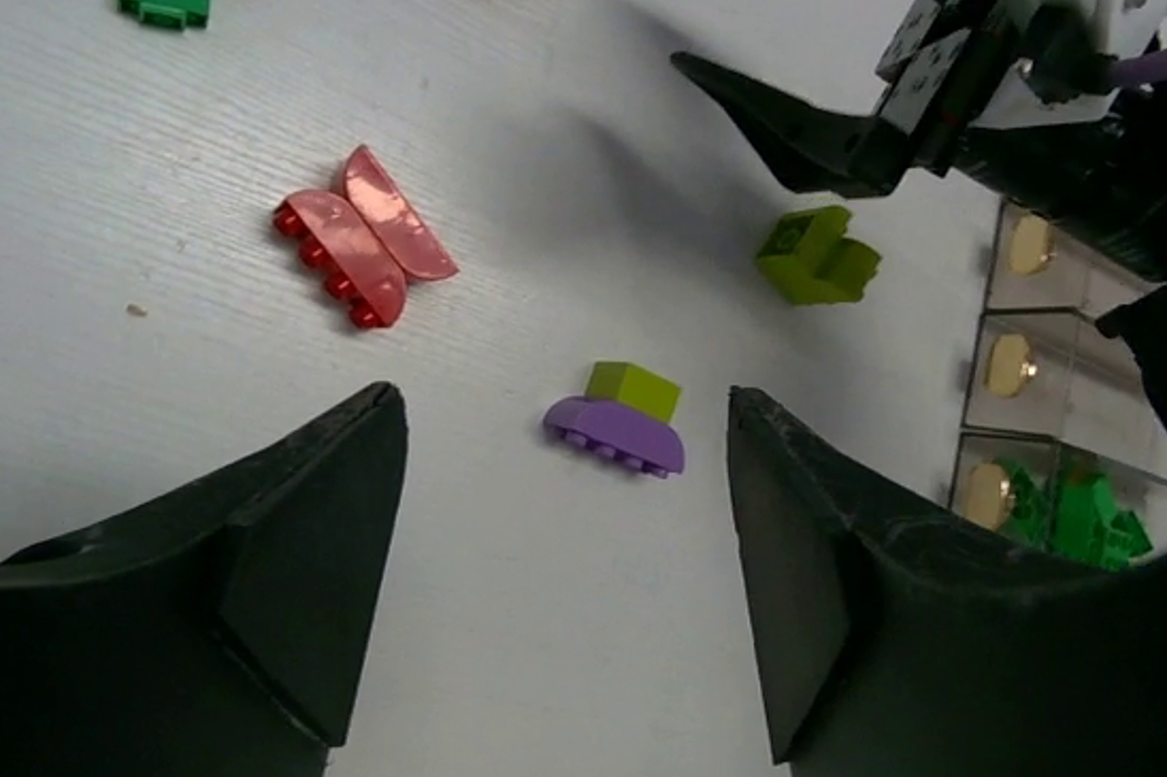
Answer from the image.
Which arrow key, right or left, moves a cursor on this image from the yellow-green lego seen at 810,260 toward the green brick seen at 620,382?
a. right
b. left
b.
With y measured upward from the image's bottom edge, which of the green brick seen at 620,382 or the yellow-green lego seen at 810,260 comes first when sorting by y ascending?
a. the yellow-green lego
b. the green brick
b.
